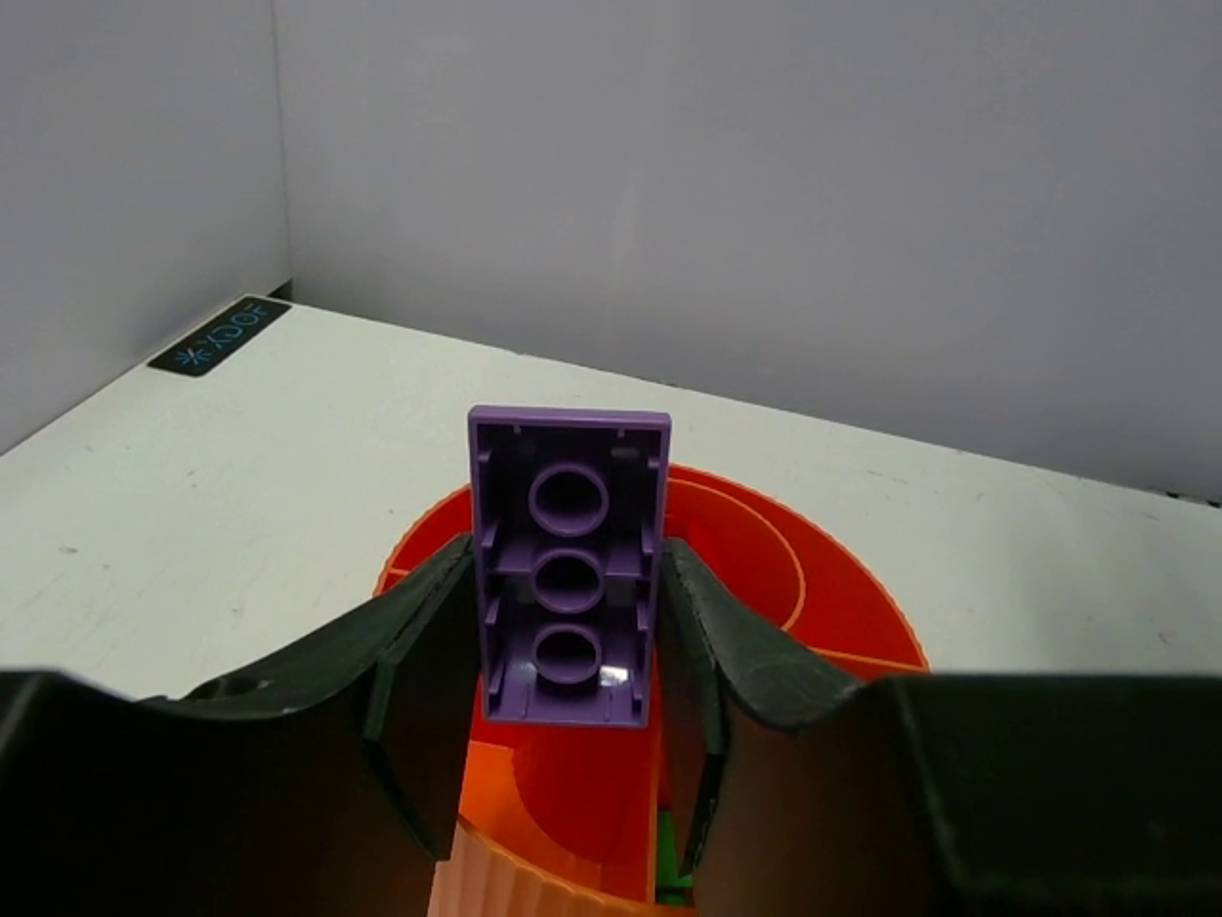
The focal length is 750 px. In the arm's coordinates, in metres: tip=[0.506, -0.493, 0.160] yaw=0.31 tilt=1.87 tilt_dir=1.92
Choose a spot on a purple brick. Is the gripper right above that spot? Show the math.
Purple brick: at (569, 501)
Where the gripper would land: (521, 870)
Offset right in the image ~ -0.002 m
Offset up in the image ~ -0.012 m (measured parallel to the ground, though from here the point appears above the landing spot)
Image right, in the arm's axes = (cos(yaw), sin(yaw)) = (cos(0.31), sin(0.31)) = (0.952, 0.305)
Image up, in the arm's axes = (-sin(yaw), cos(yaw)) = (-0.305, 0.952)
Move = offset right * image right + offset up * image up = -0.002 * (0.952, 0.305) + (-0.012) * (-0.305, 0.952) = (0.002, -0.012) m
Target = tip + move = (0.506, -0.493) + (0.002, -0.012) = (0.508, -0.505) m
Distance to move = sqrt(0.002**2 + (-0.012)**2) = 0.012 m
Lined up (within 0.02 m)? 0.012 < 0.02, so yes
